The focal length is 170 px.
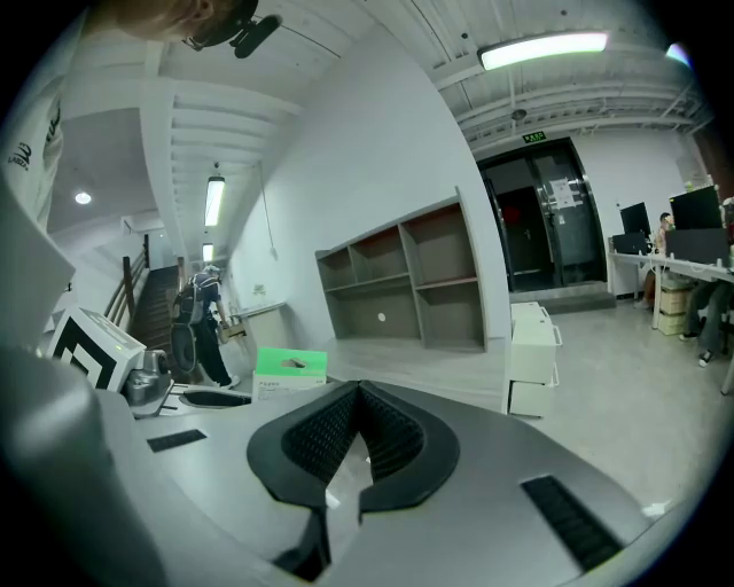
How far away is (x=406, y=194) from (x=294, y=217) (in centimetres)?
102.9

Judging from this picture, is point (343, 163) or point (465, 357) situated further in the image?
point (343, 163)

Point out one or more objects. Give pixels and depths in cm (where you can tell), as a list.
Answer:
- person (205, 323)
- small box (288, 372): 14.5 cm

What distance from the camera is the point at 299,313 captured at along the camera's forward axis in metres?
1.60

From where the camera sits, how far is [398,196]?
0.76m

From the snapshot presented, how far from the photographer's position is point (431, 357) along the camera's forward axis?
63.7cm

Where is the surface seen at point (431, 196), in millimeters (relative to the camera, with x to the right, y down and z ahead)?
(293, -427, 669)

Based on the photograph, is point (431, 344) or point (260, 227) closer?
point (431, 344)

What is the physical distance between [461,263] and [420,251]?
0.628ft

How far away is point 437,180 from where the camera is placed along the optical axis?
24.95 inches

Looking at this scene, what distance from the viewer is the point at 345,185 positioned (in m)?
0.94

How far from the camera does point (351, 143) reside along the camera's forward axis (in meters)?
0.84

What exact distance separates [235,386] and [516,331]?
257.5 centimetres

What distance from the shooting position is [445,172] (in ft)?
1.98

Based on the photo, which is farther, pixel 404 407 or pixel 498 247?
pixel 498 247

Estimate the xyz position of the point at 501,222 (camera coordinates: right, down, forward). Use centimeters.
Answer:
(267.1, -139.2, 271.6)

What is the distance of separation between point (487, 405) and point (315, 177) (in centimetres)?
150.4

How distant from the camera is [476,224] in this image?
1.923 ft
